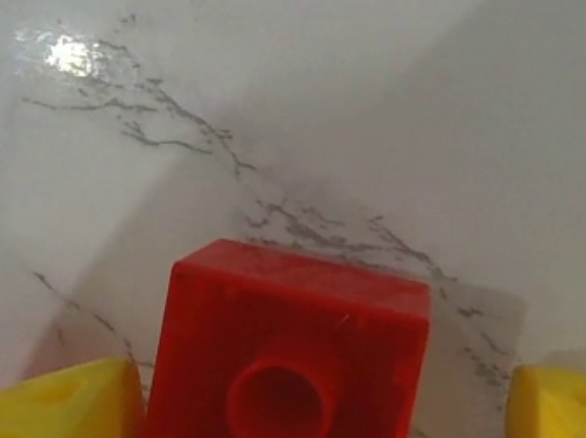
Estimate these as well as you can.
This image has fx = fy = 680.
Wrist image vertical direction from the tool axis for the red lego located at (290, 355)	Up
